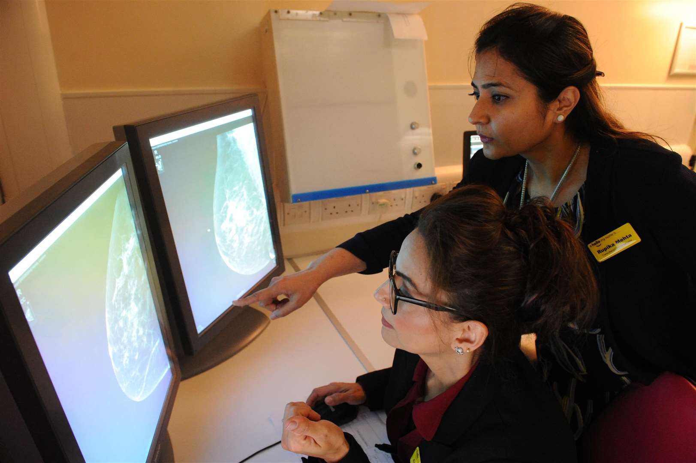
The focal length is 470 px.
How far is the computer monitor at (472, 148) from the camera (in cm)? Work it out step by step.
Endpoints: (465, 131), (465, 166)
Real size ≈ 12.5 cm
Size in the image = 166 - 131 = 35 px
Depth = focal length × real size / size in the image = 470 × 12.5 / 35 = 167.9 cm
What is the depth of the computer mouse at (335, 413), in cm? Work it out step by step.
Endpoints: (311, 407), (358, 411)
Real size ≈ 9.1 cm
Size in the image = √((358 - 311)² + (411 - 407)²) = 47 px
Depth = focal length × real size / size in the image = 470 × 9.1 / 47 = 91.0 cm
